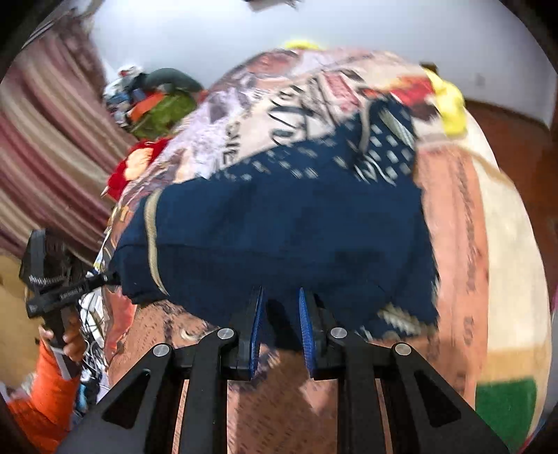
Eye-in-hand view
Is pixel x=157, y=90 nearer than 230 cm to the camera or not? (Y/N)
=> Y.
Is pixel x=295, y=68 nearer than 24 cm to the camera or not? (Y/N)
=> N.
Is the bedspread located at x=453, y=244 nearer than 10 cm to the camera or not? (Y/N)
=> N.
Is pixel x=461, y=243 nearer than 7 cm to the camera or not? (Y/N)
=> N.
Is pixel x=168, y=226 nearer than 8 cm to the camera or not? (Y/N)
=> N.
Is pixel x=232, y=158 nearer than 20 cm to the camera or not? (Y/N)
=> N.
